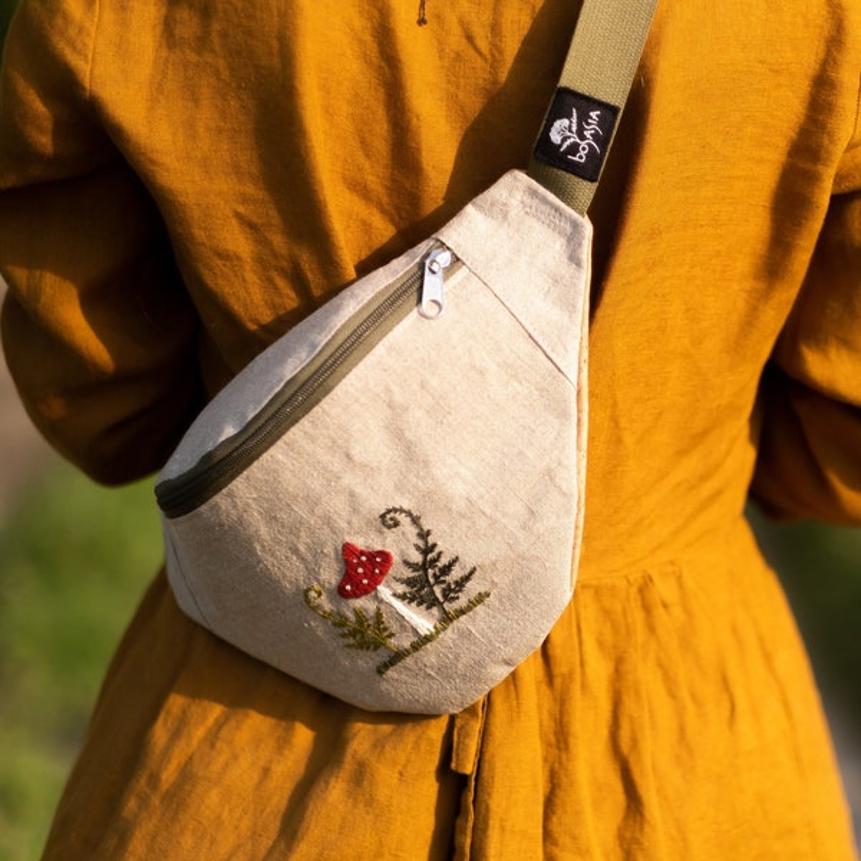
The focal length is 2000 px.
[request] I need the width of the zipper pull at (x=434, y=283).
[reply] 0.01 meters
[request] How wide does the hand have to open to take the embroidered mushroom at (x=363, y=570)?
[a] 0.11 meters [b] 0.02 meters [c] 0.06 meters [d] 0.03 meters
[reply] [d] 0.03 meters
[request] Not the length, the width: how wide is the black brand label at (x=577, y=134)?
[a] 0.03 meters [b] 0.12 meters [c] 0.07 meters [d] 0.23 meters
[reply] [a] 0.03 meters
